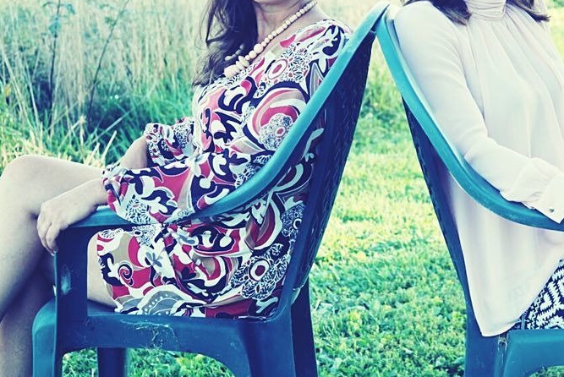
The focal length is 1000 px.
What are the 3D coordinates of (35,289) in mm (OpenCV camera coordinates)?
(-541, 221, 2300)

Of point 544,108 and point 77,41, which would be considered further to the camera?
point 77,41

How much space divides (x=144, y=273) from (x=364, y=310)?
143 cm

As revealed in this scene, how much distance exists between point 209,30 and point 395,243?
6.15ft

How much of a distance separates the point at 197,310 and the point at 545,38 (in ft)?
3.40

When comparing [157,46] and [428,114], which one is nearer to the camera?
[428,114]

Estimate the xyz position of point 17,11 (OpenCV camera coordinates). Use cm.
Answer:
(-132, -89, 511)

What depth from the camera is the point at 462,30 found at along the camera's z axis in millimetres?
2200

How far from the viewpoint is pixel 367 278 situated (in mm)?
3774

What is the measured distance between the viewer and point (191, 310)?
2.17 m

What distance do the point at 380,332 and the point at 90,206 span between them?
4.98ft

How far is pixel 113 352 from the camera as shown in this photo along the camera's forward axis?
8.62 feet

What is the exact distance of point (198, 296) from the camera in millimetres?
2157

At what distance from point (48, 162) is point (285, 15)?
65 cm

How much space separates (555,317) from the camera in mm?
2029

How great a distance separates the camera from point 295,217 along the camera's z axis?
216 centimetres

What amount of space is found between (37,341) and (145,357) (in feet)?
3.56

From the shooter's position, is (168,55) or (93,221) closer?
(93,221)

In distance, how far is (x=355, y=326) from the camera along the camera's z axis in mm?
3339

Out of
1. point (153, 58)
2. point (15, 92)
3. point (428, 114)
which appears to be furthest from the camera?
point (153, 58)

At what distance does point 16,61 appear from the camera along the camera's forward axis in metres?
4.85

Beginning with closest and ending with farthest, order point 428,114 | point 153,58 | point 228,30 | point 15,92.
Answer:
point 428,114 < point 228,30 < point 15,92 < point 153,58

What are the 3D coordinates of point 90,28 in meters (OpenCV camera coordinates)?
(-0.99, -0.84, 5.29)
